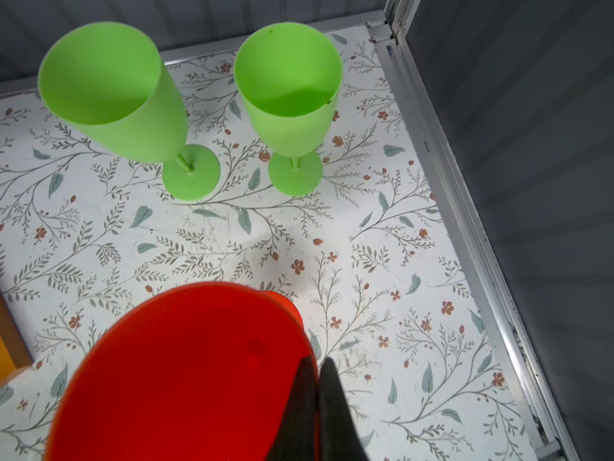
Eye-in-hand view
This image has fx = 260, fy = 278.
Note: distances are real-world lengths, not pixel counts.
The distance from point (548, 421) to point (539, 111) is 13.8 inches.
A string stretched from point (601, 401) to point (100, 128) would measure 22.2 inches.
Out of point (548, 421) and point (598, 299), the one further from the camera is point (548, 421).
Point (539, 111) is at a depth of 10.8 inches.
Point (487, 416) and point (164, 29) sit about 25.2 inches from each other.
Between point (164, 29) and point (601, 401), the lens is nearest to point (601, 401).
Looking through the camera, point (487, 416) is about 11.8 inches away.
